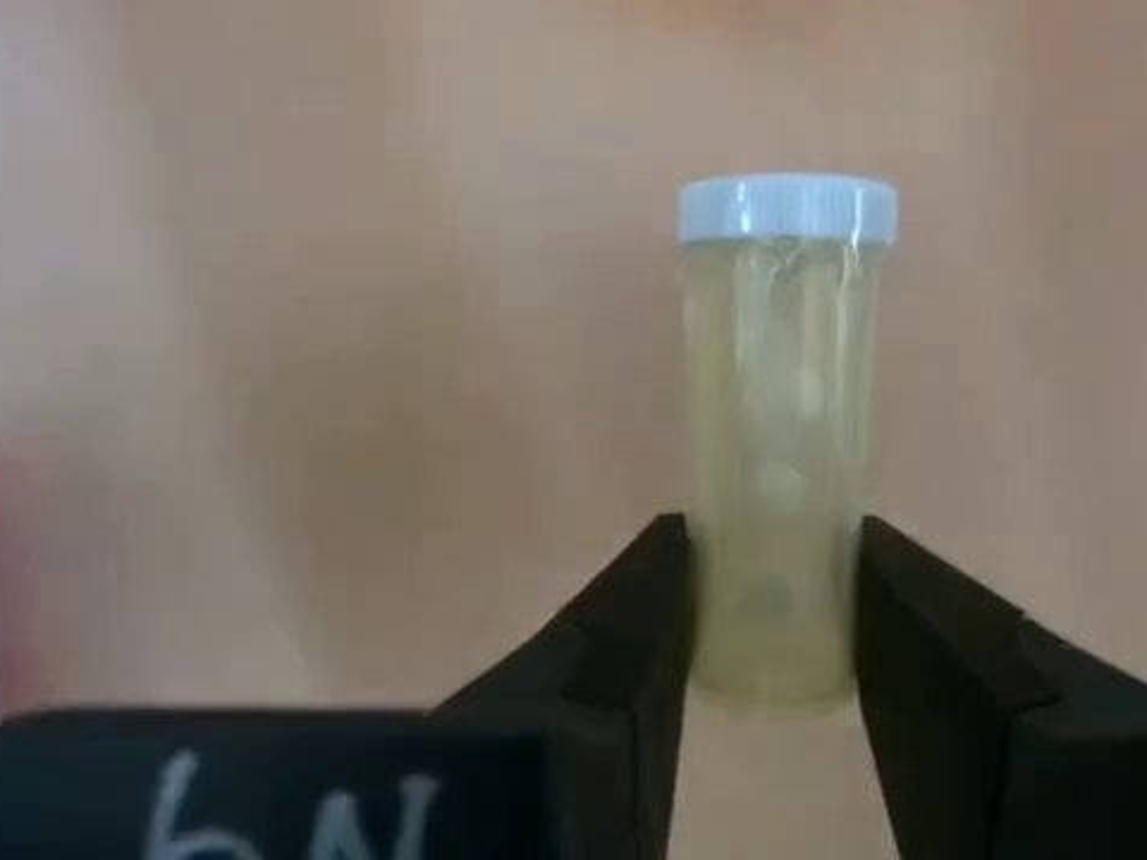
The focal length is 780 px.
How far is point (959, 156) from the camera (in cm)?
14.2
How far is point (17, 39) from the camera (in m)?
0.114
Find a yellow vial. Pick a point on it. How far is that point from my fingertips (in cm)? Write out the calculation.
Where the fingertips would meet: pixel (763, 563), depth ≈ 10.9 cm
Yellow vial: pixel (782, 440), depth ≈ 9.3 cm
Forward = object depth − fingertip depth = 9.3 − 10.9 = -1.6 cm
Right of the fingertips ≈ 0.1 cm
Down from the fingertips ≈ -1.7 cm
Total distance = √(forward² + right² + down²) = √((-1.6)² + 0.1² + (-1.7)²) = 2.3 cm
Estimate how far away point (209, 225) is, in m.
0.122
